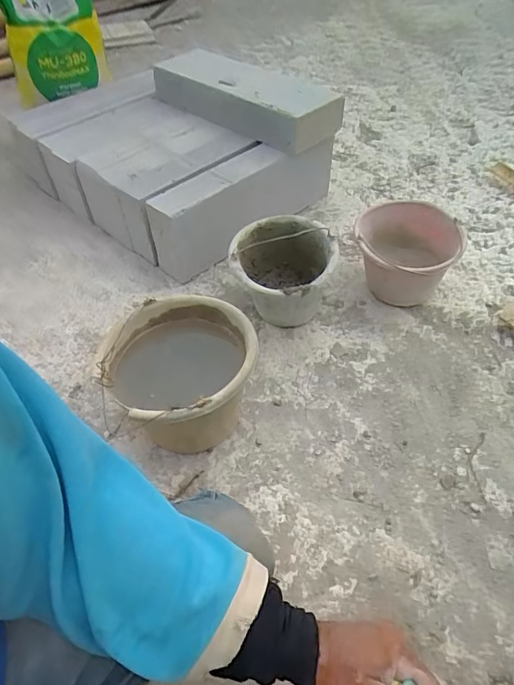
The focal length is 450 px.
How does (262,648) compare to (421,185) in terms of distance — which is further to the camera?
(421,185)

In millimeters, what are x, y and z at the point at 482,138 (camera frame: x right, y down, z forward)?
(859, -780, 1716)

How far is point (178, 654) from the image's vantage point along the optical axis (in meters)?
0.36

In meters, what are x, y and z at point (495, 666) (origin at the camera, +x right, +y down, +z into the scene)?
(0.323, 0.439, 0.608)

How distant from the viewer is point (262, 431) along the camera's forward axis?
87.5 cm

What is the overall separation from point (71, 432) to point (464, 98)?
8.142 ft

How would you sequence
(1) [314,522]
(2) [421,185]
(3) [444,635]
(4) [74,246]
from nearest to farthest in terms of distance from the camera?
1. (3) [444,635]
2. (1) [314,522]
3. (4) [74,246]
4. (2) [421,185]

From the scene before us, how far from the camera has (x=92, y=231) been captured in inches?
51.53

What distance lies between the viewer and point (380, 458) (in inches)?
32.35

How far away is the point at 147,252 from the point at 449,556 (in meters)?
0.95

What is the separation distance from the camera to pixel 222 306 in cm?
82.9

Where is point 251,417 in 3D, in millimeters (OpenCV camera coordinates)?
(-11, 150, 893)

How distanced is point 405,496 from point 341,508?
0.11 metres

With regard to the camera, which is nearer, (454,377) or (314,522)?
(314,522)

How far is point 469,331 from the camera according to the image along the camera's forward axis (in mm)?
1010

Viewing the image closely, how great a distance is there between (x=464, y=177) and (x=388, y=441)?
3.498 ft

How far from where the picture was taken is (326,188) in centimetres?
144.8

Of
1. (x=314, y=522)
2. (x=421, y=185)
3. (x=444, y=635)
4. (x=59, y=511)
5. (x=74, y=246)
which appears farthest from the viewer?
(x=421, y=185)

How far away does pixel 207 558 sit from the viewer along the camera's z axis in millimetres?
390

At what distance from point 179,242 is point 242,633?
2.810ft

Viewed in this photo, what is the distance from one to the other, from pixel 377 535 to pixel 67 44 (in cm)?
156.8

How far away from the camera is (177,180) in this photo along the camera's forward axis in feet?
3.60

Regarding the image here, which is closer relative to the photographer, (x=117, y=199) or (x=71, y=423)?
(x=71, y=423)
